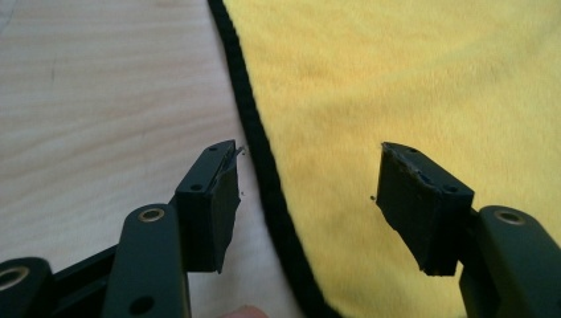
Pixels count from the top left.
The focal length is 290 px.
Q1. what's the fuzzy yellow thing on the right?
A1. It's a soft yellow cloth with a black edge.

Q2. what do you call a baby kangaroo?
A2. A joey

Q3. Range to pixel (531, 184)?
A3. 5.6 inches

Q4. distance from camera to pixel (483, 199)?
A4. 5.3 inches

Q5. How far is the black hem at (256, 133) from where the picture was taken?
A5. 5.7 inches

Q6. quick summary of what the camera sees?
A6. Two black gripper fingers are held open above a yellow cloth with black trim, lying on a pale wood-grain surface.

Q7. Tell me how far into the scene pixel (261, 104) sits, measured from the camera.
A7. 6.1 inches

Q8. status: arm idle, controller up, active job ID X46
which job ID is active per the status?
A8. The active job ID is X46.

